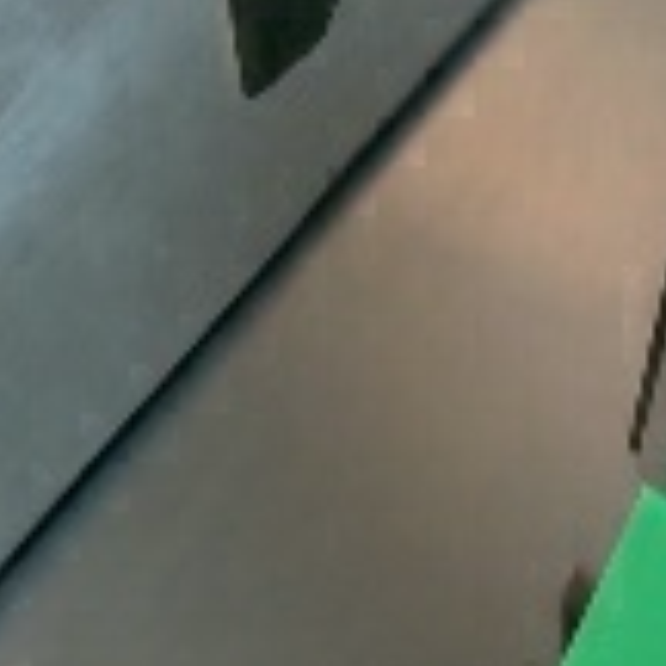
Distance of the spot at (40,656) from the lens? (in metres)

0.298

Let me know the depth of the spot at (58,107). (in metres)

0.317

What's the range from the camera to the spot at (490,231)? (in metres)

0.332

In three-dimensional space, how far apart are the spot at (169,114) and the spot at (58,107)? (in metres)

0.035

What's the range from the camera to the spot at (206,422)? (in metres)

0.322

